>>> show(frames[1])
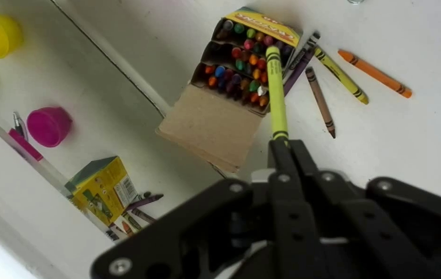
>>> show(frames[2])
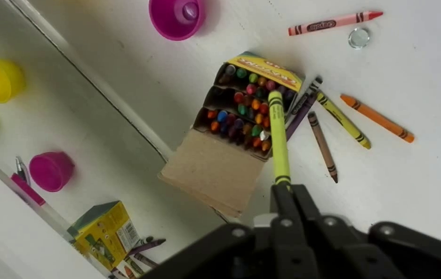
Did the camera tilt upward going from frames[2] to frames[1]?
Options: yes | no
no
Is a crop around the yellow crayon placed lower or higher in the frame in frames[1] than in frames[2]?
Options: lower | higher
higher
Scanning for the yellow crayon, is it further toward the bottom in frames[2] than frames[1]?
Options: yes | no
yes
